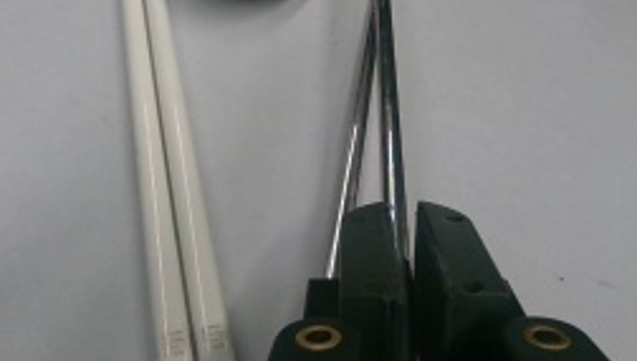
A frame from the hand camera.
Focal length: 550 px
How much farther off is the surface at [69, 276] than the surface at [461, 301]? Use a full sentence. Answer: The difference in camera distance, the surface at [69, 276] minus the surface at [461, 301], is 2.2 inches.
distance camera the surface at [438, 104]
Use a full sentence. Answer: From where the picture was taken, the surface at [438, 104] is about 6.6 inches away.
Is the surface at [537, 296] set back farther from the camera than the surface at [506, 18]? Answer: No
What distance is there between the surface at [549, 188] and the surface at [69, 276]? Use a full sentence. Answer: The vector from the surface at [549, 188] to the surface at [69, 276] has a length of 5.1 inches.
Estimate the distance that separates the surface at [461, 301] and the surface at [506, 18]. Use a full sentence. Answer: The distance separating the surface at [461, 301] and the surface at [506, 18] is roughly 5.9 inches.
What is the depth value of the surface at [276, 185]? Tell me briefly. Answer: The surface at [276, 185] sits 5.7 inches from the camera.
